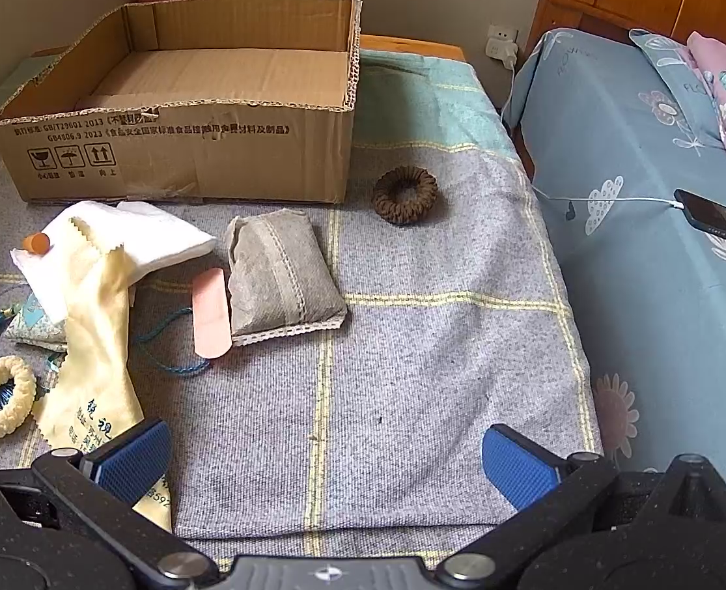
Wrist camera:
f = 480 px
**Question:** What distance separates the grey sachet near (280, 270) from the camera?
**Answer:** Depth: 261 mm.

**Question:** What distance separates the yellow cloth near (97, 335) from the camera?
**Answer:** Depth: 201 mm.

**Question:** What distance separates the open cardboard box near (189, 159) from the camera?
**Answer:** Depth: 285 mm.

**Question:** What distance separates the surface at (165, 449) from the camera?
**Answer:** Depth: 117 mm.

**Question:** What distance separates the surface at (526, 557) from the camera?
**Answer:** Depth: 58 mm.

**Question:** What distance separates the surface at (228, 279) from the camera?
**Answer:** Depth: 279 mm.

